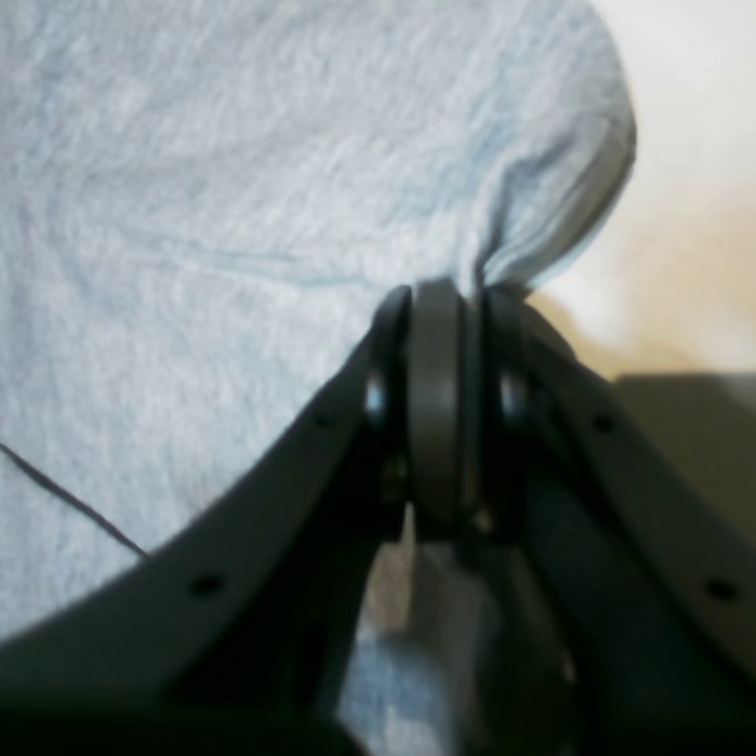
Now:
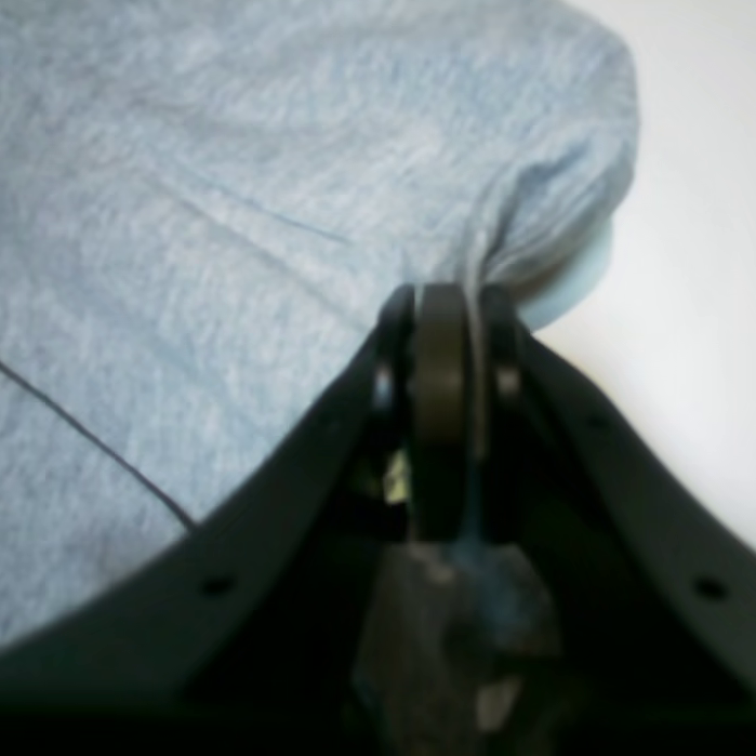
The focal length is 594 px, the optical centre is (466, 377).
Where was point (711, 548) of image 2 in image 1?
on the gripper
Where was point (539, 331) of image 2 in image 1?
hidden
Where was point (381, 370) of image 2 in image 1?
on the gripper
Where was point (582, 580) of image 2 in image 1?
on the gripper
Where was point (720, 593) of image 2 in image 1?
on the gripper
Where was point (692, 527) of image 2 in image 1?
on the gripper
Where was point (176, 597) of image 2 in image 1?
on the gripper
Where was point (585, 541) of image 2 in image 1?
on the gripper
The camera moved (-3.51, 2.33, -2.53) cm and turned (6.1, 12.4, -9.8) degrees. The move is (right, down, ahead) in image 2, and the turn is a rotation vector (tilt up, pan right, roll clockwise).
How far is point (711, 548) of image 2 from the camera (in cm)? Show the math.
In image 1: it moves with the camera, so can't triangulate
Estimated depth ≈ 6.2 cm
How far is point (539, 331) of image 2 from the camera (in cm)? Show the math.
In image 1: hidden, so can't triangulate
Estimated depth ≈ 14.1 cm
